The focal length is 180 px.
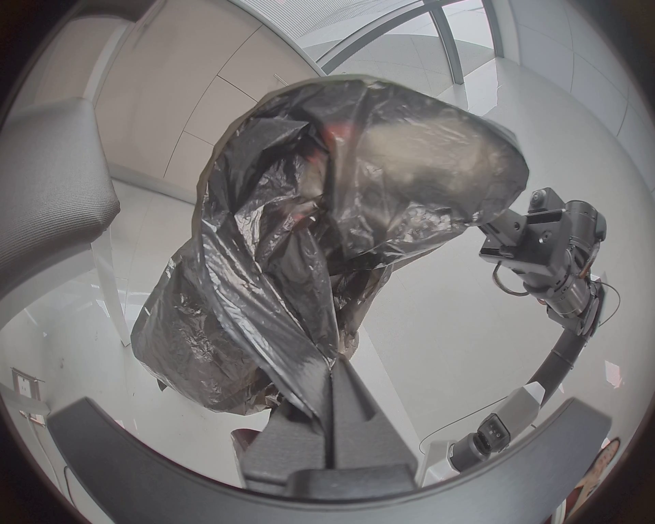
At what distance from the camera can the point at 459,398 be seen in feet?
2.280

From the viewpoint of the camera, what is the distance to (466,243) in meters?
0.890

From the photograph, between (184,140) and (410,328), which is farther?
(410,328)

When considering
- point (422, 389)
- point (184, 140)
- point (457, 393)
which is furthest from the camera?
point (422, 389)

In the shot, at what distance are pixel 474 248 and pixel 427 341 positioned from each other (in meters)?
0.625

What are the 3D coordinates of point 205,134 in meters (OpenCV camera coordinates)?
(-0.448, -0.465, 0.467)

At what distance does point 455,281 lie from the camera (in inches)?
35.30

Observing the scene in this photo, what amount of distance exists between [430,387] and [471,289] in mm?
642

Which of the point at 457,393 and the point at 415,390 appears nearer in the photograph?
the point at 457,393

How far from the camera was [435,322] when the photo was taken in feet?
3.033

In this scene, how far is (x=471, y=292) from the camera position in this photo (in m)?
0.829

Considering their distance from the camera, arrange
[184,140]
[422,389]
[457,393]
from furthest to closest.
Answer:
[422,389], [457,393], [184,140]

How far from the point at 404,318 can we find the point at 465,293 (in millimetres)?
408

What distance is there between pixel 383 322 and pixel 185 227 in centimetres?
124.6

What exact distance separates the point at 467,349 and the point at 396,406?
22.02 inches

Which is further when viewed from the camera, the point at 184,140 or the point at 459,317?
the point at 459,317

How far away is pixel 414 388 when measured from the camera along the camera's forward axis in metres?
0.898

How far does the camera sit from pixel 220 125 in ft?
1.528

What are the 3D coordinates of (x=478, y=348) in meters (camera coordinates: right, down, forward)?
(0.833, 0.482, 0.725)

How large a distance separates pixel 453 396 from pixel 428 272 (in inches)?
30.96

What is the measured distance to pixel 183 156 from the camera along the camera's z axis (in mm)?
484

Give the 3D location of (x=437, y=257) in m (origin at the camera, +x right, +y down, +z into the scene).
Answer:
(0.675, -0.029, 0.987)

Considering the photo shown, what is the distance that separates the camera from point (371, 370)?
0.951 metres
